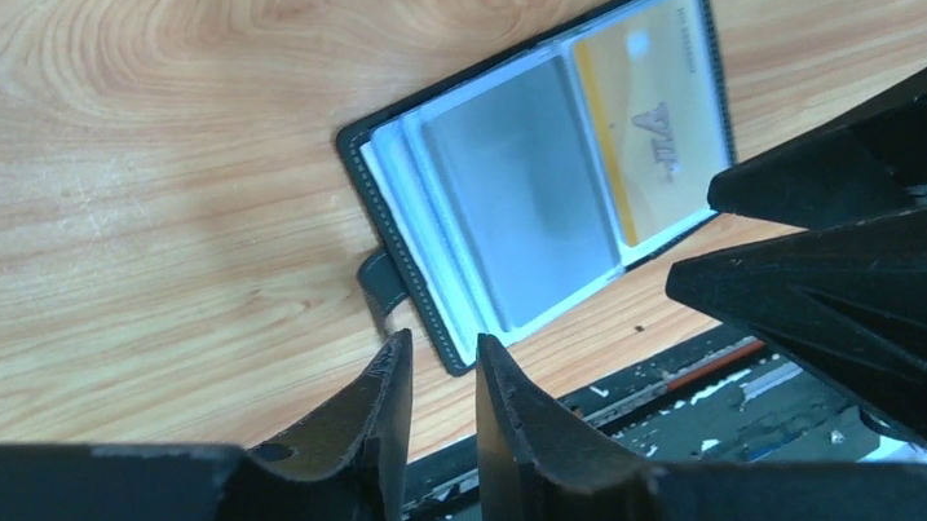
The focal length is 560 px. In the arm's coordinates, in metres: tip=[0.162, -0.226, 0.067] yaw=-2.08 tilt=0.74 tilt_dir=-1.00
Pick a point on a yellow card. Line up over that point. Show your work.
Yellow card: pixel (665, 119)
Where the gripper would land: (382, 292)
Offset right in the image: about 0.113 m
Offset up in the image: about 0.062 m
Image right, in the arm's axes = (cos(yaw), sin(yaw)) = (cos(-2.08), sin(-2.08)) = (-0.487, -0.873)
Image up, in the arm's axes = (-sin(yaw), cos(yaw)) = (0.873, -0.487)
Move = offset right * image right + offset up * image up = 0.113 * (-0.487, -0.873) + 0.062 * (0.873, -0.487) = (-0.001, -0.129) m
Goal = tip + move = (0.162, -0.226) + (-0.001, -0.129) = (0.161, -0.355) m
Distance to move = sqrt((-0.001)^2 + (-0.129)^2) = 0.129 m
Lined up to begin with (within 0.02 m)? 0.129 >= 0.02, so no
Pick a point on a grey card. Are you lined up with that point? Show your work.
Grey card: pixel (525, 198)
Where the gripper would land: (382, 292)
Offset right in the image: about 0.051 m
Offset up in the image: about 0.033 m
Image right, in the arm's axes = (cos(yaw), sin(yaw)) = (cos(-2.08), sin(-2.08)) = (-0.487, -0.873)
Image up, in the arm's axes = (-sin(yaw), cos(yaw)) = (0.873, -0.487)
Move = offset right * image right + offset up * image up = 0.051 * (-0.487, -0.873) + 0.033 * (0.873, -0.487) = (0.004, -0.061) m
Goal = tip + move = (0.162, -0.226) + (0.004, -0.061) = (0.166, -0.287) m
Distance to move = sqrt(0.004^2 + (-0.061)^2) = 0.061 m
Lined up (within 0.02 m)? 0.061 >= 0.02, so no
